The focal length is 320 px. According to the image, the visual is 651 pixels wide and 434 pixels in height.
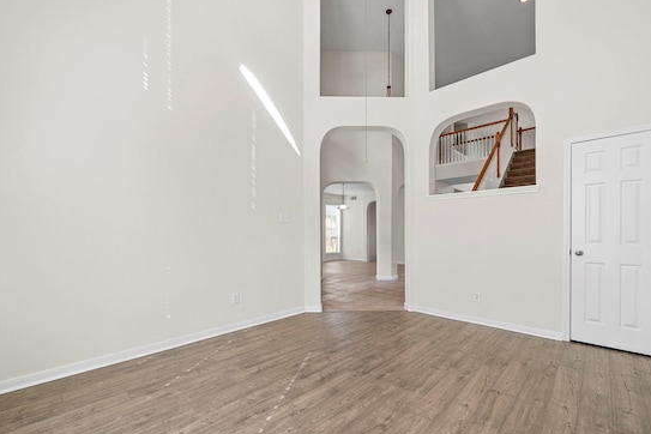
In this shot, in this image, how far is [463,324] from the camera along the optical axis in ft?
13.0

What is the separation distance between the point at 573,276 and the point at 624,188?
0.97 meters

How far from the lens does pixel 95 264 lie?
2.72 meters

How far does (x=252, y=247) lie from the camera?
3968 millimetres

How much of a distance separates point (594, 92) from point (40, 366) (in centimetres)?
560

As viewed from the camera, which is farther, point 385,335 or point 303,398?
point 385,335

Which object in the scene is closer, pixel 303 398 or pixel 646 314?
pixel 303 398

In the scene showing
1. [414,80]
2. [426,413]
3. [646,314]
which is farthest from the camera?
[414,80]

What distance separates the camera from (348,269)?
9.92 meters

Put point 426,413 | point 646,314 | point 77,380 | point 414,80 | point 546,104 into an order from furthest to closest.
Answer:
point 414,80 > point 546,104 > point 646,314 > point 77,380 > point 426,413

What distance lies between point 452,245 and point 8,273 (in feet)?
14.8

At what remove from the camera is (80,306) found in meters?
2.63

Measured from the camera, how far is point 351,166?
25.4 feet

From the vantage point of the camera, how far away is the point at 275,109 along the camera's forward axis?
431 cm

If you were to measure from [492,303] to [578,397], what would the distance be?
172 centimetres

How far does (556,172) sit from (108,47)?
181 inches

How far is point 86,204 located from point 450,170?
25.2 ft

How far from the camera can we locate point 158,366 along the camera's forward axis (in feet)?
8.94

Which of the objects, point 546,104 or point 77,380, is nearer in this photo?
point 77,380

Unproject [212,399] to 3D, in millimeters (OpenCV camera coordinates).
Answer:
(-798, 1297, 2168)

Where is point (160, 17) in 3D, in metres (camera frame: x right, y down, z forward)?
(-1.65, -1.98, 3.24)

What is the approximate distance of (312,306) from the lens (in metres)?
4.59

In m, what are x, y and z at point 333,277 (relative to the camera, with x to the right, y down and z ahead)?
(0.22, 1.60, 8.16)
